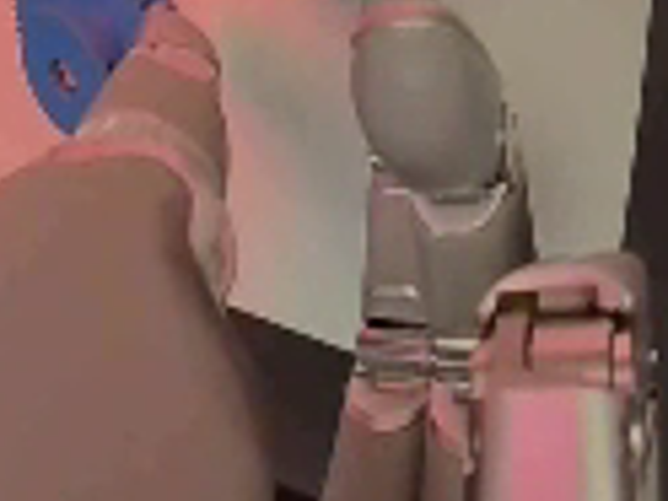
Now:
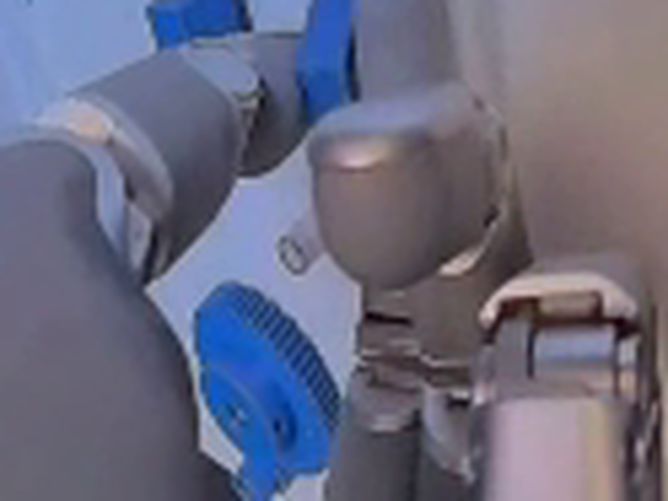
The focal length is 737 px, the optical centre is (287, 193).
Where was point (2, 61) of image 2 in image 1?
out of view
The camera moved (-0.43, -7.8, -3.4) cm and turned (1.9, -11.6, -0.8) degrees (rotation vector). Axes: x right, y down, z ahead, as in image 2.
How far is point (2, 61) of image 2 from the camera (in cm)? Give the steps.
Same point in image 1: out of view, so can't triangulate
Estimated depth ≈ 26.2 cm
